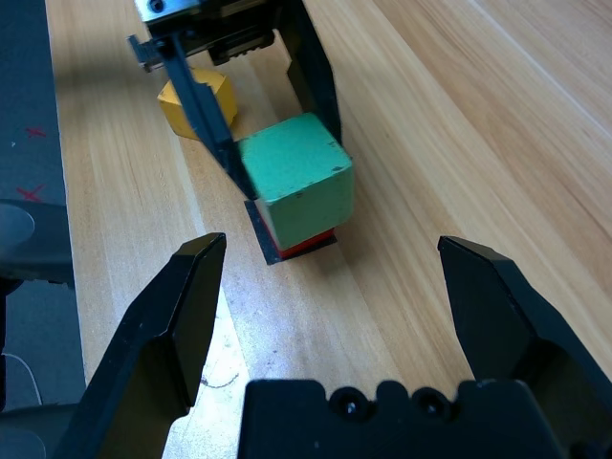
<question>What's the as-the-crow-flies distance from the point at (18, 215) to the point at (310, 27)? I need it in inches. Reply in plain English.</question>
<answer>The real-world distance between the point at (18, 215) and the point at (310, 27) is approximately 16.2 inches.</answer>
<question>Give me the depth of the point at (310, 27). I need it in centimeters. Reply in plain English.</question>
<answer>From the lens, the point at (310, 27) is about 18.1 centimeters away.</answer>
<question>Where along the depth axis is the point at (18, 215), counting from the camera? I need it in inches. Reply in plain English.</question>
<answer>The z-distance from the camera to the point at (18, 215) is 16.6 inches.</answer>
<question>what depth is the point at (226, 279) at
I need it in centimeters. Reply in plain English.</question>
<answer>The depth of the point at (226, 279) is 24.5 centimeters.</answer>
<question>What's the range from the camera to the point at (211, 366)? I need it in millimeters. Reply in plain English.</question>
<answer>Seen from the camera, the point at (211, 366) lies at a depth of 219 millimeters.</answer>
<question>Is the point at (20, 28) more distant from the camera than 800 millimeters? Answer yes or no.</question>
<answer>Yes</answer>
